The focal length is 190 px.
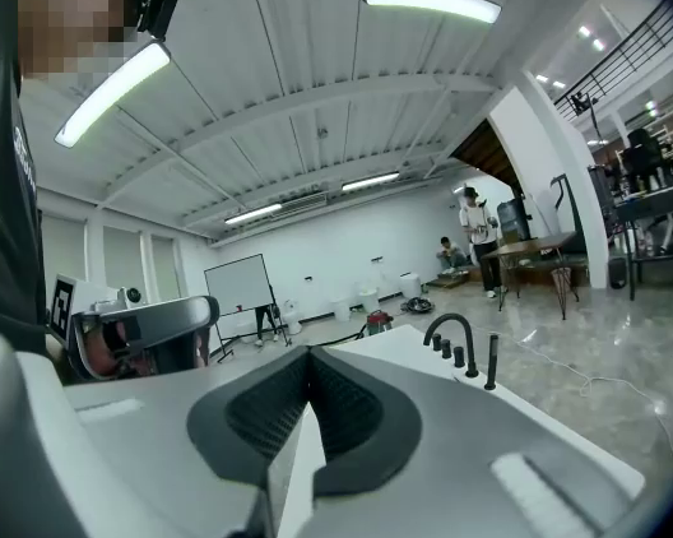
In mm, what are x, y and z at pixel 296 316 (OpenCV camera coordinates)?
(-897, 1098, 4269)

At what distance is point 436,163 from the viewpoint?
3.735m

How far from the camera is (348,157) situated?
3.136 m

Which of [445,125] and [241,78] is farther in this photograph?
[445,125]

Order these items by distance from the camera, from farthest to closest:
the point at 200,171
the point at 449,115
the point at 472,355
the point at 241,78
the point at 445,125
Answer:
the point at 445,125
the point at 449,115
the point at 200,171
the point at 241,78
the point at 472,355

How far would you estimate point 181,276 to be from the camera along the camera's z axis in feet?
10.612

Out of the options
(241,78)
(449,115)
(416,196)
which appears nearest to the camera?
(241,78)

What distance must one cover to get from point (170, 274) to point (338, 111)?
4.114 metres

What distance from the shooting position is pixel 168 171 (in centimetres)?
181.1

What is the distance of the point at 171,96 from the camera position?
92.2 cm

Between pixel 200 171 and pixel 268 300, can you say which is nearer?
pixel 200 171

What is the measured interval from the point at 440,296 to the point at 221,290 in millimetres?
4259

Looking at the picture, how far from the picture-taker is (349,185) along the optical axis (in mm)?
3494

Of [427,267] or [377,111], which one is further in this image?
[427,267]

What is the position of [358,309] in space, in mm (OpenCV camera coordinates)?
(547, 979, 4680)

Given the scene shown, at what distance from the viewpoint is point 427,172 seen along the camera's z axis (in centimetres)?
409.3

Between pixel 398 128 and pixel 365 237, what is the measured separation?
2.585m

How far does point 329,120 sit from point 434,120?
1.866 metres

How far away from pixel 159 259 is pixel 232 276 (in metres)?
1.560

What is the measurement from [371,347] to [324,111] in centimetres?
253.5

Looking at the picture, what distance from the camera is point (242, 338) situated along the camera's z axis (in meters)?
3.877

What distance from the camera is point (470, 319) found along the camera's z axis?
232.2 cm

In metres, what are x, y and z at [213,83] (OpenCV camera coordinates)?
(-1.038, -1.615, 1.025)
